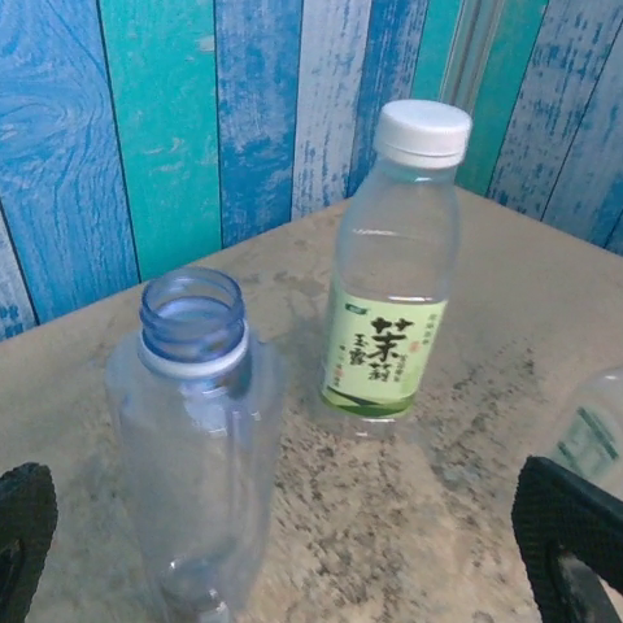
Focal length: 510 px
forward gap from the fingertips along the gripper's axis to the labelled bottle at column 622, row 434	11 cm
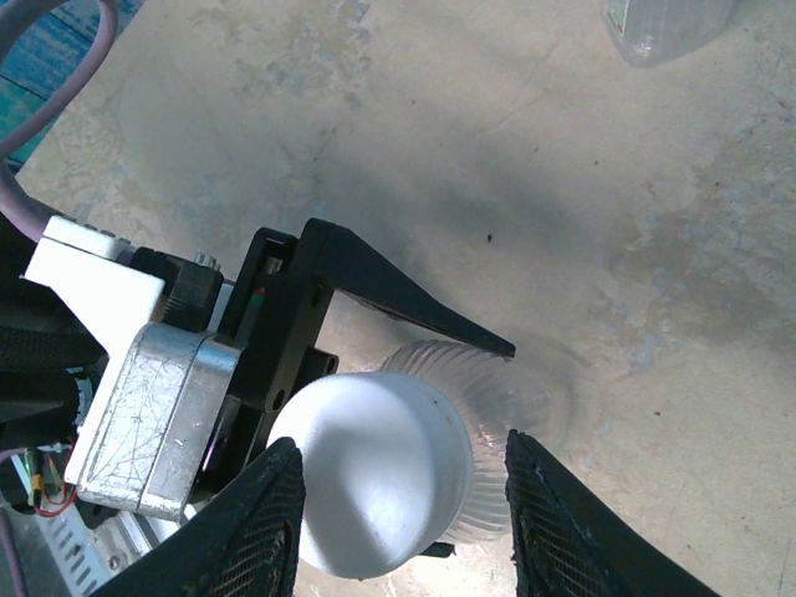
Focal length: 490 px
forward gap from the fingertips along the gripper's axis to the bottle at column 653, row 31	27 cm
